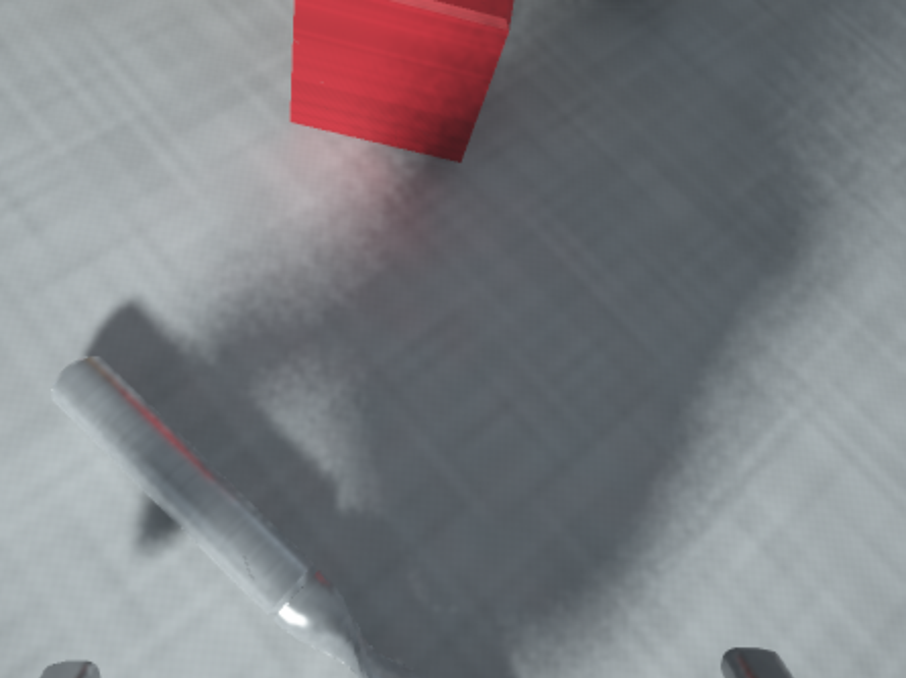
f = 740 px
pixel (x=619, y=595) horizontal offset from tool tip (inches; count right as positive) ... 1.4
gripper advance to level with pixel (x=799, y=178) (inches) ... 4.0
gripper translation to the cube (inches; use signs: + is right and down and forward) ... (-0.1, -2.7, 3.0)
